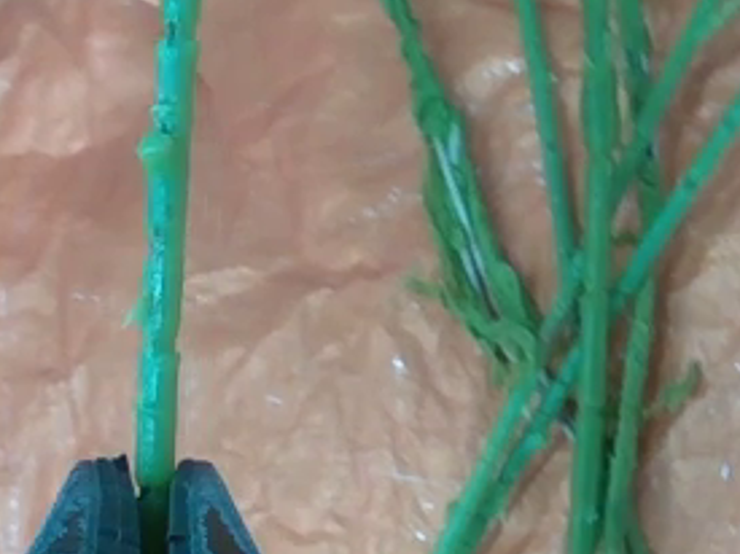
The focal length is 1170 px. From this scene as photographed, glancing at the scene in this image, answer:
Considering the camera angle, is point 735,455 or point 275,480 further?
point 275,480

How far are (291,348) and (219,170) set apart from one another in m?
0.060

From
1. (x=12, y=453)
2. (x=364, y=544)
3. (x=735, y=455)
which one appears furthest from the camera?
(x=12, y=453)

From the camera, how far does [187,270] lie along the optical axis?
31.7 cm

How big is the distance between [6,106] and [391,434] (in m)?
0.177

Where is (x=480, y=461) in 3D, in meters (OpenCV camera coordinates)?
(0.023, 0.040, 0.258)

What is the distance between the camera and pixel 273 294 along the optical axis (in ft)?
1.005

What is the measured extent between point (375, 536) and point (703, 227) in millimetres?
102

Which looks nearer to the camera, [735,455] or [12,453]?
[735,455]

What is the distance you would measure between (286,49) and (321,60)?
0.50 inches

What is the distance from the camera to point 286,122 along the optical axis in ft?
1.055

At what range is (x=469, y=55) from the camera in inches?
11.94

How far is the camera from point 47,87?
364 millimetres

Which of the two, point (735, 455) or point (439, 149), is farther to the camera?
point (439, 149)

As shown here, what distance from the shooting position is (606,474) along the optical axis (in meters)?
0.255

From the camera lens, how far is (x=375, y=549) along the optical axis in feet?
0.915

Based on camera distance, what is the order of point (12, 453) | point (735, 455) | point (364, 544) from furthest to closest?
point (12, 453)
point (364, 544)
point (735, 455)

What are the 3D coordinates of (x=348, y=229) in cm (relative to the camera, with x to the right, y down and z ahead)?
(-0.7, -1.2, 30.3)

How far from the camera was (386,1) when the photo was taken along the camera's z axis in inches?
11.96

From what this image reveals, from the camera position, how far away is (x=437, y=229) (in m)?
0.290

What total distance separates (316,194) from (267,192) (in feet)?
0.049

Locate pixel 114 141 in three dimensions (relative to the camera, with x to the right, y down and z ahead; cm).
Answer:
(-7.8, -4.1, 34.8)

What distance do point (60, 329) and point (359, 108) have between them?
0.105 metres
